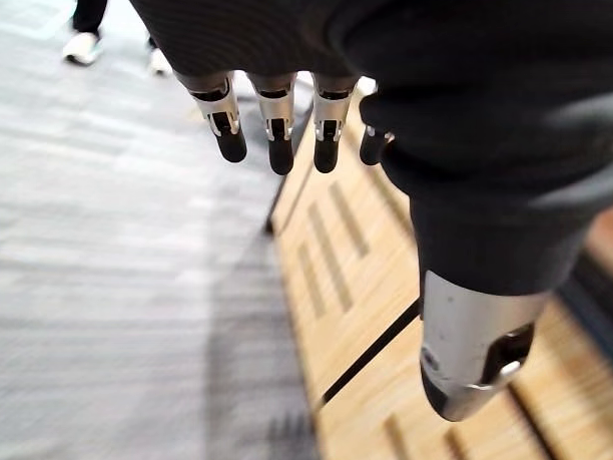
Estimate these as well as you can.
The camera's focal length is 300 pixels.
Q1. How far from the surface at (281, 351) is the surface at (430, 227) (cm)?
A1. 78.9

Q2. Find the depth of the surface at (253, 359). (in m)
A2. 0.738

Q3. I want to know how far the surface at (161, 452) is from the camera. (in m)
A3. 0.540

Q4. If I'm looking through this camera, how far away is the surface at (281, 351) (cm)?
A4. 78.6

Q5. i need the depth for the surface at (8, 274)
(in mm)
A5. 642

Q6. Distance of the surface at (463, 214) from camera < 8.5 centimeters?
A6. yes

